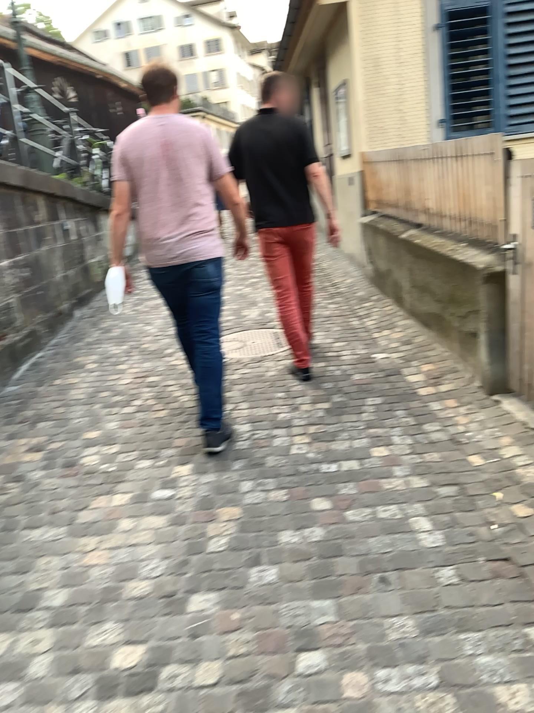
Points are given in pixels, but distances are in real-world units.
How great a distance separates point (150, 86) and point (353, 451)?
1.98m

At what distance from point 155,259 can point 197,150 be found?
0.54 m

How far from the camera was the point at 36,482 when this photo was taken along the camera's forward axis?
285 cm

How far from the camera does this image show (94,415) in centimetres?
356

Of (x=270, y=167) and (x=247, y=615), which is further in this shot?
(x=270, y=167)

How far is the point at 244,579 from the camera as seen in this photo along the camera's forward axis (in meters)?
2.07

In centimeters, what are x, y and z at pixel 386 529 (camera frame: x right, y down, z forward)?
(45, 67, 227)

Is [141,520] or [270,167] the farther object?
[270,167]

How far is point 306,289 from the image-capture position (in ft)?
12.5

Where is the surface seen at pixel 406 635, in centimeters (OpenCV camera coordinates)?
(41, 84, 178)

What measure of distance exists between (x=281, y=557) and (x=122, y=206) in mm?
1786

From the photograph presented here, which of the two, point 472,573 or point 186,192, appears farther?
point 186,192

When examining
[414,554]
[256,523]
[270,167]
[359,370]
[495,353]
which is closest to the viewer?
[414,554]

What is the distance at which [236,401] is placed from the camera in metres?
3.55

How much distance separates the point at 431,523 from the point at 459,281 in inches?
66.4

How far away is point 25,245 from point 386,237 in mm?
2942

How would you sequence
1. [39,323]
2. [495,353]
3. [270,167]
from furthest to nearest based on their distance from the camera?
[39,323] → [270,167] → [495,353]

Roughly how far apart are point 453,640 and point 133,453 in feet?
5.96

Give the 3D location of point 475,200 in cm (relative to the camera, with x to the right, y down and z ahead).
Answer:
(112, -83, 321)

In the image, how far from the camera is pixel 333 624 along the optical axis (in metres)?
1.85

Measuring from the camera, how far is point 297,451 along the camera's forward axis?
2918 millimetres

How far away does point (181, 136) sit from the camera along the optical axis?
9.04 ft

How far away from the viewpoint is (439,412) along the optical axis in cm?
316
